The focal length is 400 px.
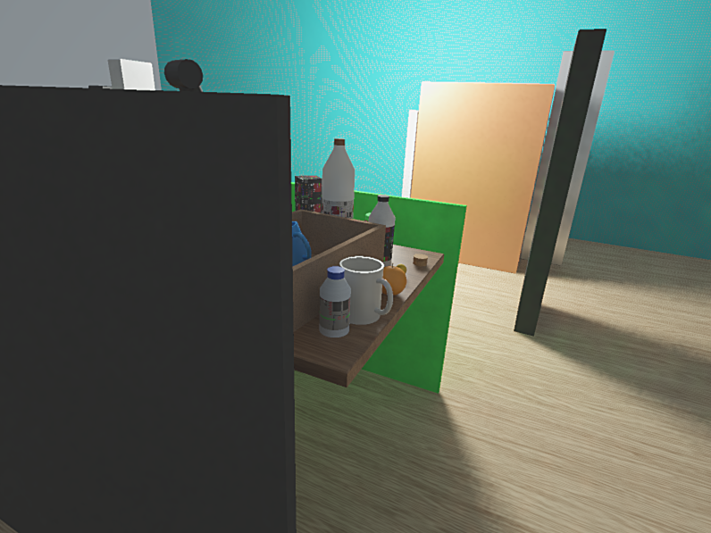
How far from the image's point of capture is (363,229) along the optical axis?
1.01 metres

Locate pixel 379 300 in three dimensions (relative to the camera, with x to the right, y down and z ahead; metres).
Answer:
(0.046, 0.065, 0.770)

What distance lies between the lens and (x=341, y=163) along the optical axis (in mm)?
1033

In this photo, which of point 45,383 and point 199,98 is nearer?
point 199,98

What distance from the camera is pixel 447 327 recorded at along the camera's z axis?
147.7cm

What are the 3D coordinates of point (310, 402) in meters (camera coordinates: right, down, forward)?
(-0.169, 0.511, 1.505)

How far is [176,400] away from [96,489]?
0.38m

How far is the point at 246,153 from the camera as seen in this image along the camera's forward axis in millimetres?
351

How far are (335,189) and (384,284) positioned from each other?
40.7cm

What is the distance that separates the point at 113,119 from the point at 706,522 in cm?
166.4

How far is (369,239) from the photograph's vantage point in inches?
36.42

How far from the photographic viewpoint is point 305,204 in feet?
3.75

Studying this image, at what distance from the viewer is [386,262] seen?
1.05 meters

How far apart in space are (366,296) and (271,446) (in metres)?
0.34

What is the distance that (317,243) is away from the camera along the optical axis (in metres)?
1.10

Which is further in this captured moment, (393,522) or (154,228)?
(393,522)

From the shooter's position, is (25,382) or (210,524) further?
(25,382)
